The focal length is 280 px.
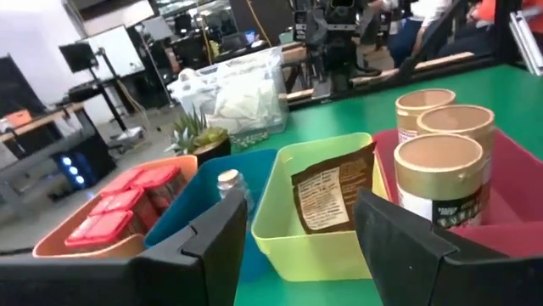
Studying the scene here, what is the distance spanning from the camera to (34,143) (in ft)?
11.15

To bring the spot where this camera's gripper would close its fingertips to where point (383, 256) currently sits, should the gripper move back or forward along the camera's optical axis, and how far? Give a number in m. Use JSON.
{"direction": "back", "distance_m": 0.028}

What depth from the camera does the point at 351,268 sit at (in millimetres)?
274

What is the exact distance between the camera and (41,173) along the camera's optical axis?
3586 mm

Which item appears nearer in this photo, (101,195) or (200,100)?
(101,195)

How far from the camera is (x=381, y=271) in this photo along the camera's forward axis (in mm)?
83

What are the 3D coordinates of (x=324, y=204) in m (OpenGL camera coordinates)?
(0.050, -0.047, -0.274)

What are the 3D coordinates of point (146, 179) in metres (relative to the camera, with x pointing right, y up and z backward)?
(-0.197, -0.035, -0.423)

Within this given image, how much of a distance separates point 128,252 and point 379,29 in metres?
0.56

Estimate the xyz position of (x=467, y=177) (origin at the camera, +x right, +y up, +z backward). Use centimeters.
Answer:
(14.1, -1.5, -19.9)

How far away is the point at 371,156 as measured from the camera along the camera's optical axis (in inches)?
10.57

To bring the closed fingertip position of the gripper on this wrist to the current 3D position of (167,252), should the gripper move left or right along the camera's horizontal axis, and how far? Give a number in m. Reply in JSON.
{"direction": "left", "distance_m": 0.033}

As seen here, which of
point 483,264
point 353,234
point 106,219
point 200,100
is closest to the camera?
point 483,264

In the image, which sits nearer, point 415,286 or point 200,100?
point 415,286

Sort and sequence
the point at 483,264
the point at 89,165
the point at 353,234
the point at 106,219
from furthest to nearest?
the point at 89,165 > the point at 106,219 > the point at 353,234 > the point at 483,264

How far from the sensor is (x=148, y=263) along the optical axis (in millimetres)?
39

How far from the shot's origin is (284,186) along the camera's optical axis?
40.4 centimetres

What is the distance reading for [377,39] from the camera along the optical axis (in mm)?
548

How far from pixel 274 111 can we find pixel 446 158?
507 millimetres

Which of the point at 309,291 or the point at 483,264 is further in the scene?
the point at 309,291

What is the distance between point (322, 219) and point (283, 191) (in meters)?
0.12

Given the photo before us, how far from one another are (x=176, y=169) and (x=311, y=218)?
10.04 inches

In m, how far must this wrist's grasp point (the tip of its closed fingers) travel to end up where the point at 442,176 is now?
0.15

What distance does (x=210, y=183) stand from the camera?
0.46 m

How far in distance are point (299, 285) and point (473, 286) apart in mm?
274

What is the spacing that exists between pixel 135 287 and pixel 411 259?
0.06 metres

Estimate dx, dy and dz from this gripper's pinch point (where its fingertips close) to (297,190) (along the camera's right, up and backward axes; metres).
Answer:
(0.011, -0.012, -0.144)
